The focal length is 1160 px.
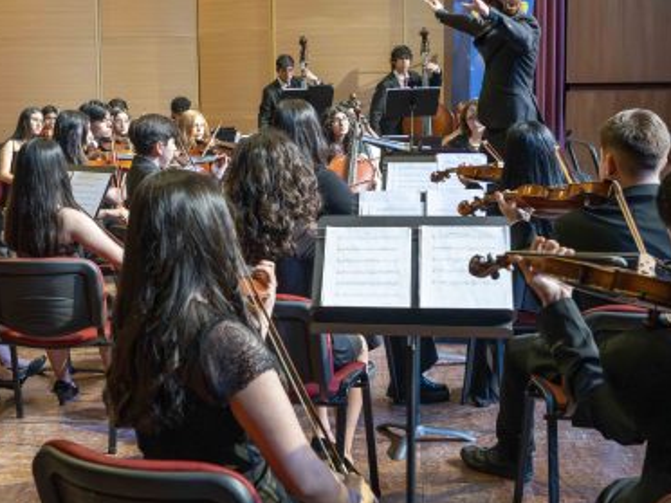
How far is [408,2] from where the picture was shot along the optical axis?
36.9ft

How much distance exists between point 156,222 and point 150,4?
9912 mm

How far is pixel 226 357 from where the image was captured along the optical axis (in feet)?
6.65

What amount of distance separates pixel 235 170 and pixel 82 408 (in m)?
1.71

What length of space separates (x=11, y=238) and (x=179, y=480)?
2931mm

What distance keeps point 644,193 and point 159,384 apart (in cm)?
193

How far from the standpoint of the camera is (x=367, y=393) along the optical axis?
12.4ft

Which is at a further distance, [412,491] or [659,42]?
[659,42]

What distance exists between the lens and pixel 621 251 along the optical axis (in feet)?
11.3

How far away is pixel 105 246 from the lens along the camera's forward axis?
454 cm

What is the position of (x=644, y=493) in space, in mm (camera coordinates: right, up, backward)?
(542, -427, -2095)

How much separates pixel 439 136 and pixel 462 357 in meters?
4.16

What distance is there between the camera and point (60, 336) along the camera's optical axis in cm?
426

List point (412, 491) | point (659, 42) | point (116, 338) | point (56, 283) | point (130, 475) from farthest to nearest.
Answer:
1. point (659, 42)
2. point (56, 283)
3. point (412, 491)
4. point (116, 338)
5. point (130, 475)

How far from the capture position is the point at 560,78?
930cm

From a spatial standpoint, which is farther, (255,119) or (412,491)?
(255,119)

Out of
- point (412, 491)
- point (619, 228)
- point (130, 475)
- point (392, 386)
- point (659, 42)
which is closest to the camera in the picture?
point (130, 475)

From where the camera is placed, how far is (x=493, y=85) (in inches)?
228

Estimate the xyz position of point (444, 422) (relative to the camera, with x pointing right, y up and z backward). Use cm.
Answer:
(43, -69, -468)

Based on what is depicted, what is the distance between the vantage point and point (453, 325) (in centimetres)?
283

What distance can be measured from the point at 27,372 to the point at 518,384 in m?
2.44

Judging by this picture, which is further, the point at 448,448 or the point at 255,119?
the point at 255,119

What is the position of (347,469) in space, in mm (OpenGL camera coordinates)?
(24, -444, -2361)
